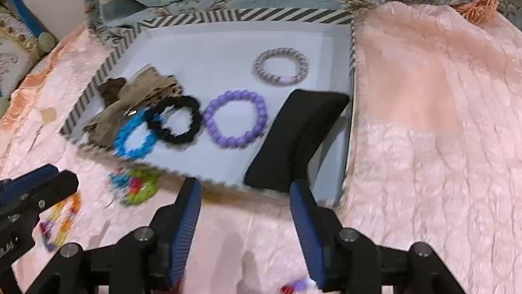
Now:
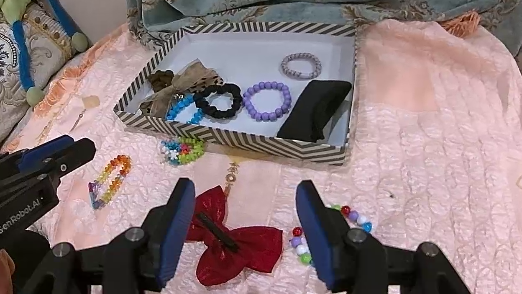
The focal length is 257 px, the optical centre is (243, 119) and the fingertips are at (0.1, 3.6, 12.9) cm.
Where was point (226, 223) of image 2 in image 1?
[182, 293]
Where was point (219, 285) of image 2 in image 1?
out of view
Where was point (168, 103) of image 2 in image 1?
[117, 122]
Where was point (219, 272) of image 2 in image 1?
out of view
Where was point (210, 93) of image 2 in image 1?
[165, 107]
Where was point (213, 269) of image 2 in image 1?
out of view
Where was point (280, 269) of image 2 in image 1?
out of view
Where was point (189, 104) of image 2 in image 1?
[141, 124]
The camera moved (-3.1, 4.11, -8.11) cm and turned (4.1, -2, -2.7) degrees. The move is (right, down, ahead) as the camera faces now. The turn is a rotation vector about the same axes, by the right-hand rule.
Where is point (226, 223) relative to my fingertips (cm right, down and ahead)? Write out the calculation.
Match in image 1: (182, 293)
Lens distortion: too large to triangulate
Depth ≈ 23.7 cm
Right of the camera ≈ -1.6 cm
Down from the camera ≈ 10.2 cm
Offset = (right, down, depth) - fingertips = (-1.6, 10.2, 23.7) - (0.1, 3.6, 12.9) = (-1.7, 6.6, 10.8) cm
Between the fingers? no
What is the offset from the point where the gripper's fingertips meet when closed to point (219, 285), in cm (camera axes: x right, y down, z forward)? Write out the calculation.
Match in image 1: out of view, so can't triangulate
Depth ≈ 19.1 cm
Right of the camera ≈ -2.1 cm
Down from the camera ≈ 14.7 cm
Offset = (right, down, depth) - fingertips = (-2.1, 14.7, 19.1) - (0.1, 3.6, 12.9) = (-2.2, 11.1, 6.2) cm
Between the fingers? no
